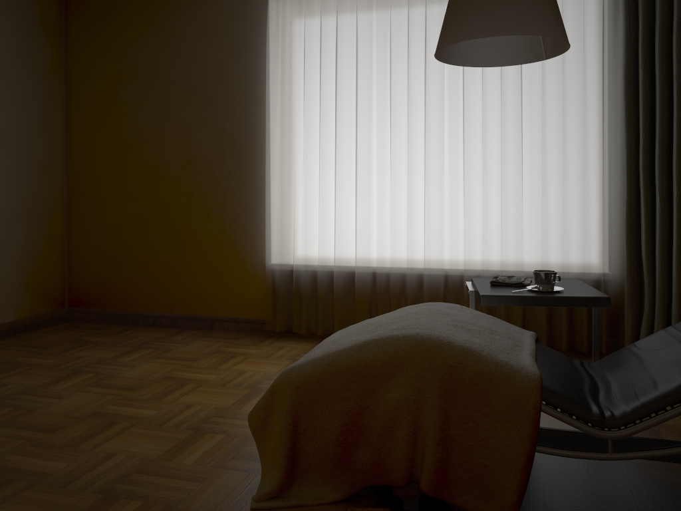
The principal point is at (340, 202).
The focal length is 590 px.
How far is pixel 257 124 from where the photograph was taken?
396cm

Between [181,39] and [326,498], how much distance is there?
3301 millimetres

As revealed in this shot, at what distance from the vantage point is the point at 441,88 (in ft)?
11.5

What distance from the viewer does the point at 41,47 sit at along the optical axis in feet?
13.9

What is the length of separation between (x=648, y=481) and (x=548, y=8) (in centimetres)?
154

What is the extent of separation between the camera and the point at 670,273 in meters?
2.92

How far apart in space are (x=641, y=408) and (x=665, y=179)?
1715 mm

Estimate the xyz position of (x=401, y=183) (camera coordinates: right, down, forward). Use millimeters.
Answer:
(373, -114, 3598)

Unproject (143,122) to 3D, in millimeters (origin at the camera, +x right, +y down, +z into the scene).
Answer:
(-1415, -575, 4229)

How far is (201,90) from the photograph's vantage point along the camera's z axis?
4.09m

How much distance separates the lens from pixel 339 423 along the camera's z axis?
177 centimetres

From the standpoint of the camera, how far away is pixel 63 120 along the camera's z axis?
4.43 m

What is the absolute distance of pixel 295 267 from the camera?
3794mm

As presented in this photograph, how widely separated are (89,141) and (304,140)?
176 centimetres

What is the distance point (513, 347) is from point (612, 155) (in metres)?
1.82

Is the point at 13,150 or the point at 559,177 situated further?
the point at 13,150

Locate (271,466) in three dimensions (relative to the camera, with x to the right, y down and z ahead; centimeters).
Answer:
(-21, 81, 181)

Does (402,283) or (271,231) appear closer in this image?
(402,283)

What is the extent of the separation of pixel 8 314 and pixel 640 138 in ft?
13.2

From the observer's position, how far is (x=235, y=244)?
4.02 m

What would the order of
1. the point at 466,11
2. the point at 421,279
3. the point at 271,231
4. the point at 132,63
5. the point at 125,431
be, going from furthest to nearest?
the point at 132,63 > the point at 271,231 > the point at 421,279 > the point at 125,431 > the point at 466,11

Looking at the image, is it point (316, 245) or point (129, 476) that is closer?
point (129, 476)

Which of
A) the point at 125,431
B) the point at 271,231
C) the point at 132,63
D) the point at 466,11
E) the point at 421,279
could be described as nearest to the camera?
the point at 466,11
